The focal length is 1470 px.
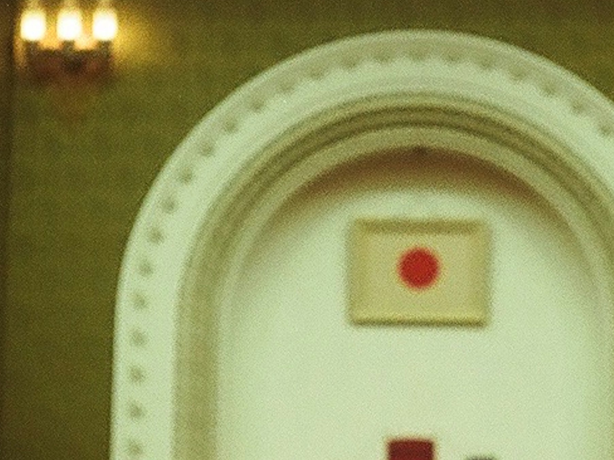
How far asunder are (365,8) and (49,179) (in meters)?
3.21

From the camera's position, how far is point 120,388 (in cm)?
1291

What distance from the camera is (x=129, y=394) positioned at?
42.3ft

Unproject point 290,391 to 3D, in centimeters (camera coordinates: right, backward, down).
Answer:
(-16, -1381, 151)

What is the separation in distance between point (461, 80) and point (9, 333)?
458 centimetres

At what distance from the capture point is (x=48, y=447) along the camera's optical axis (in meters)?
12.9

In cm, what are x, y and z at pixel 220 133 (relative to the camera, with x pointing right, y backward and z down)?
(-77, -1330, -86)

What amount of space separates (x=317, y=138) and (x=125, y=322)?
2384 millimetres

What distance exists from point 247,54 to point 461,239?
264 centimetres

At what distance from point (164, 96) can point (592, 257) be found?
415cm

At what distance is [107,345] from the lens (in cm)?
1303

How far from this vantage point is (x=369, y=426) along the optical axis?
13681mm

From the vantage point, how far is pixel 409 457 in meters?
11.4

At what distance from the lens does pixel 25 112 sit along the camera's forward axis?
13446mm

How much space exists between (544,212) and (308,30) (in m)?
2.83

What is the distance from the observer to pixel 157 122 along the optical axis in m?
13.3

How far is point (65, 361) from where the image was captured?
42.7ft

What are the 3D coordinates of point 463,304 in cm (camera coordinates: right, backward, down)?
(146, -1373, 70)
